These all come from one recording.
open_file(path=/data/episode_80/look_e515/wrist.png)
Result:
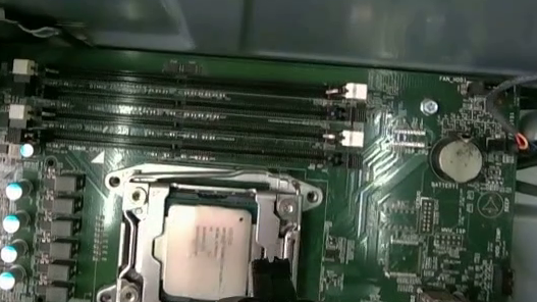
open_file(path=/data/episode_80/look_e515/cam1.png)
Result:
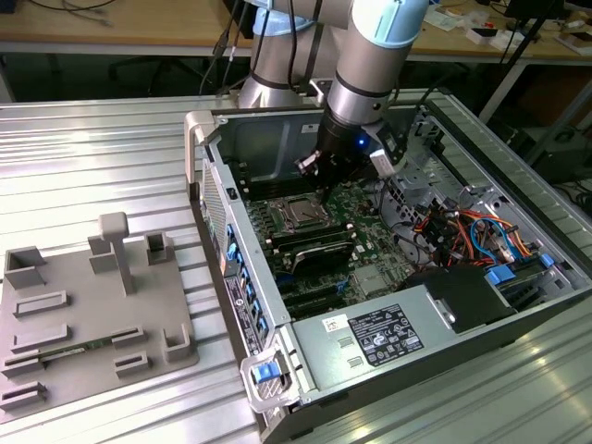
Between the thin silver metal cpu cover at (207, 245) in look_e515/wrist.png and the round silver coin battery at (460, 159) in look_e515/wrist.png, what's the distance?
0.122 metres.

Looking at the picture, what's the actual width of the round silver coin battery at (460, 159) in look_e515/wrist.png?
0.022 metres.

